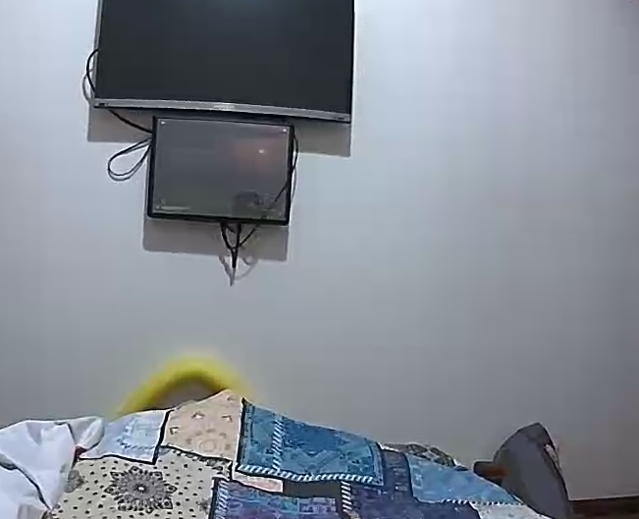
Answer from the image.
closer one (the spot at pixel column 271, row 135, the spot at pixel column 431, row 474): the spot at pixel column 431, row 474
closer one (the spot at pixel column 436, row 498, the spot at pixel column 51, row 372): the spot at pixel column 436, row 498
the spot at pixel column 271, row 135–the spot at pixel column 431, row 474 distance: 106 cm
